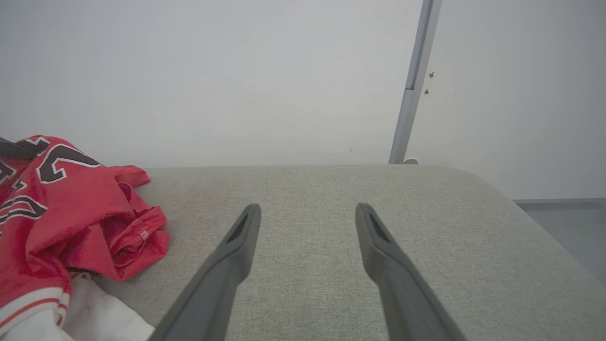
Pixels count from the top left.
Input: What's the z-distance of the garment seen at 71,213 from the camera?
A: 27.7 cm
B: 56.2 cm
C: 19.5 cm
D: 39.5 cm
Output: C
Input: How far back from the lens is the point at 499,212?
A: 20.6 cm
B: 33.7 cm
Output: B
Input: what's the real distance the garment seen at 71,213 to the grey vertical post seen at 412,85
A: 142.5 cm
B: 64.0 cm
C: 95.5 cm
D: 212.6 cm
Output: B
